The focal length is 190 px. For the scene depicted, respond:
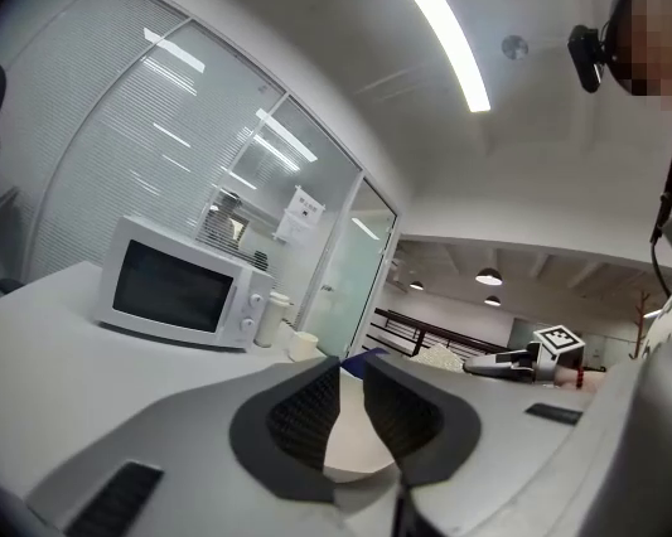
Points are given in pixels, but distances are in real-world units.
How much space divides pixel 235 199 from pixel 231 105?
2.403 feet

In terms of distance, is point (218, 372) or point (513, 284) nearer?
point (218, 372)

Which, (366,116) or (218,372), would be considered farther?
(366,116)

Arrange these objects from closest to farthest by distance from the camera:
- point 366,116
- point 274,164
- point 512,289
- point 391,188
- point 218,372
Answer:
point 218,372 < point 274,164 < point 366,116 < point 391,188 < point 512,289

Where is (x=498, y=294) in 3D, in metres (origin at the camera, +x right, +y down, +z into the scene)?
(4.116, 0.696, 3.878)

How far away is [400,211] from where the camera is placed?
244.5cm

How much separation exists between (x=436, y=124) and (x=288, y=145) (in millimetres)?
1884

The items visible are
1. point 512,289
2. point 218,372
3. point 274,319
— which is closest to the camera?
point 218,372

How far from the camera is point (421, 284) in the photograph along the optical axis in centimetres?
498.9

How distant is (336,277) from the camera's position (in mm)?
2134

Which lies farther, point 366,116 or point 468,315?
point 468,315

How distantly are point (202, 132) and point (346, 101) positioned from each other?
56.83 inches

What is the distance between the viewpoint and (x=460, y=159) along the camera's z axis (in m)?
2.20

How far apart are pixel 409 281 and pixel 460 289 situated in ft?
4.65

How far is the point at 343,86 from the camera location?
4.993ft

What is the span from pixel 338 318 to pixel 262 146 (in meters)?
1.94

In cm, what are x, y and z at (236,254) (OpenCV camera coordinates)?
(-75.5, -10.6, 135.3)

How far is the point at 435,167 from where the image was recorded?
248.8 centimetres

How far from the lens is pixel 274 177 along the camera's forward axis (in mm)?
1399

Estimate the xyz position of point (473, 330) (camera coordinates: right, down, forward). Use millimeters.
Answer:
(3495, 1640, 4079)

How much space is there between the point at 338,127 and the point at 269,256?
4.646 ft

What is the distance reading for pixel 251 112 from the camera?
1.15m

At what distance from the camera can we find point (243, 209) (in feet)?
4.32
